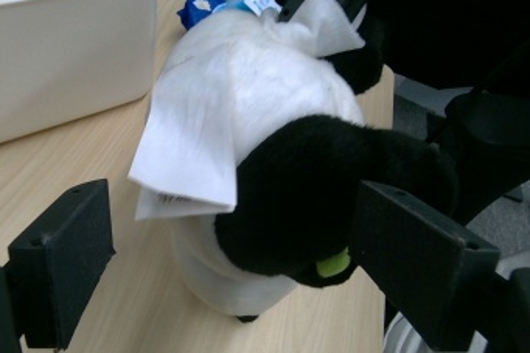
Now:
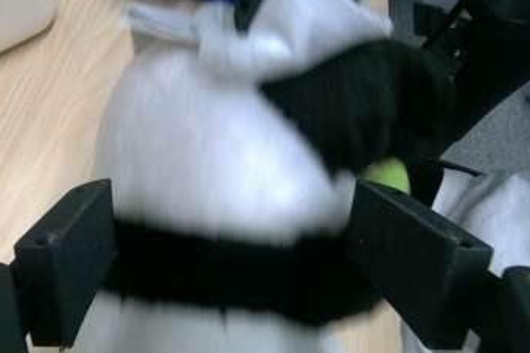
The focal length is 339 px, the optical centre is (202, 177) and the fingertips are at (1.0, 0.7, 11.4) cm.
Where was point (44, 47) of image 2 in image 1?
[137, 110]
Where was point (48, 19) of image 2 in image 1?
[145, 91]
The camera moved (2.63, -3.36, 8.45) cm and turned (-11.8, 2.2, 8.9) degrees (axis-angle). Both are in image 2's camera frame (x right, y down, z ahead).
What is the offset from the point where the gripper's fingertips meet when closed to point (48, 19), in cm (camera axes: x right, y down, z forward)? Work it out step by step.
In image 1: (145, 91)
Lens distortion: small
With the camera's turn undone = (145, 91) rotated by (11.8, -2.2, -8.9) degrees = (107, 23)
Parallax in x = 107 - 48 = 59 px
Pixels from centre = 107 - 202 = -95 px
Depth = (focal length × move right - pixels from centre × move ahead) / parallax = (339 × 2.63 - (-95) × 8.45) / 59 = (891.57 - (-802.75)) / 59 = 1694.32 / 59 = 28.7 cm
Right of the camera ≈ -13.2 cm
Down from the camera ≈ -13.6 cm
Offset = (right, down, depth) - fingertips = (-13.2, -13.6, 28.7) - (1.0, 0.7, 11.4) = (-14.2, -14.3, 17.3) cm
Would closing now pinch that exact spot? no
